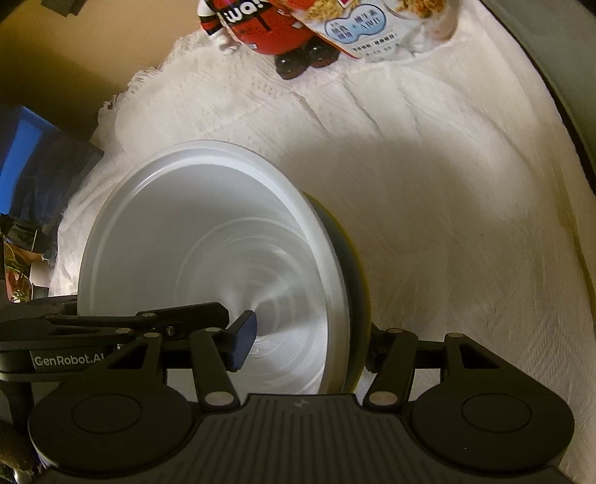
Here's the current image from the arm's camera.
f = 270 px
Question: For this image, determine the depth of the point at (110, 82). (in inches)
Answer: Close to 15.0 inches.

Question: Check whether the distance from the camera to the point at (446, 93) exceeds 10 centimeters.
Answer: Yes.

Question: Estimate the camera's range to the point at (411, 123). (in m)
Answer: 0.213 meters, roughly.

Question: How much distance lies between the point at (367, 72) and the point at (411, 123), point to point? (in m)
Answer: ~0.089 meters

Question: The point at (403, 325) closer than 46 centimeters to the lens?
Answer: Yes.

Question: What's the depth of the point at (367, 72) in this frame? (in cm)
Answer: The point at (367, 72) sits about 24.8 centimeters away.

